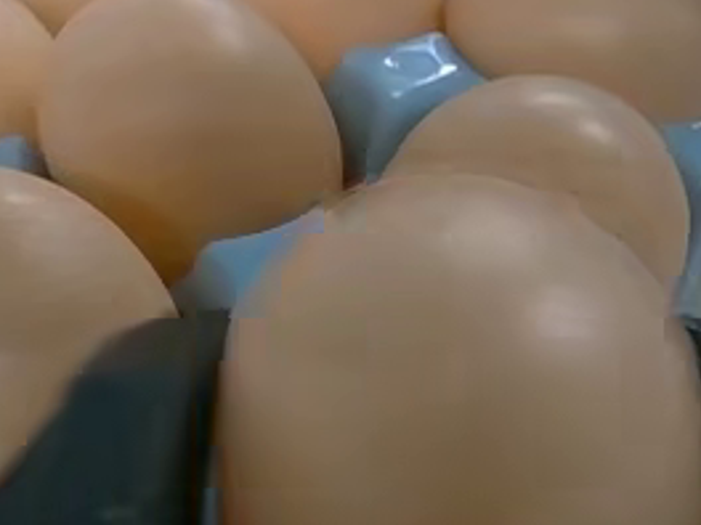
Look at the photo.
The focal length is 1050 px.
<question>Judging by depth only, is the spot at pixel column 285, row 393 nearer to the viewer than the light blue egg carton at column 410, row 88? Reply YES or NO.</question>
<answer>YES</answer>
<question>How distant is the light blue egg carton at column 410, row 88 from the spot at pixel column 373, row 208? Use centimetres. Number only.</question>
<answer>6.5</answer>
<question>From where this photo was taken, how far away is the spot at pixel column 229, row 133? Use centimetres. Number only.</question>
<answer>13.3</answer>
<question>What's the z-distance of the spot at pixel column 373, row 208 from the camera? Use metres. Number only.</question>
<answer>0.087</answer>
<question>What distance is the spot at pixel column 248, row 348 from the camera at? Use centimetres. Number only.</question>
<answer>8.2</answer>
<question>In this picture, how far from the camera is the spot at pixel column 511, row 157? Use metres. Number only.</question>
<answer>0.124</answer>
